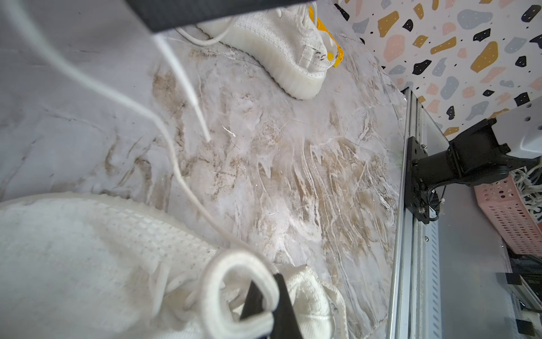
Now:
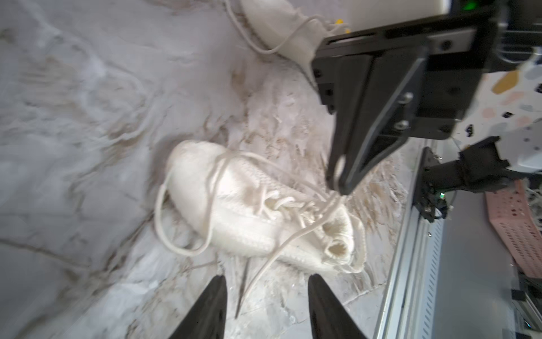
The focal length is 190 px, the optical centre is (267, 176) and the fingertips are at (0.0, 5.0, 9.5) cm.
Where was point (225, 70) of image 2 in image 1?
[143, 73]
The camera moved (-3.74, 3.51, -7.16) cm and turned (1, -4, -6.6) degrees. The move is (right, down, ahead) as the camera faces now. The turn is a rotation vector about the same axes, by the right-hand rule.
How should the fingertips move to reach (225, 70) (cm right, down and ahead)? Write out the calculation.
Same point in image 1: (143, 73)
Lens distortion: small
Without the rotation = (143, 73) rotated by (-1, 4, 6.6) degrees = (174, 69)
Parallax in x = 174 - 225 = -51 px
Pixels from centre = 174 - 267 = -93 px
Depth = (focal length * move right - pixels from centre * move ahead) / parallax = (190 * (-3.74) - (-93) * (-7.16)) / (-51) = (-710.6 - 665.88) / (-51) = -1376.48 / (-51) = 27.0 cm
Right of the camera ≈ -6.0 cm
Down from the camera ≈ -14.1 cm
From the fingertips = (right, down, depth) - fingertips = (-6.0, -14.1, 27.0) - (0.0, 5.0, 9.5) = (-6.0, -19.1, 17.5) cm
Between the fingers? no
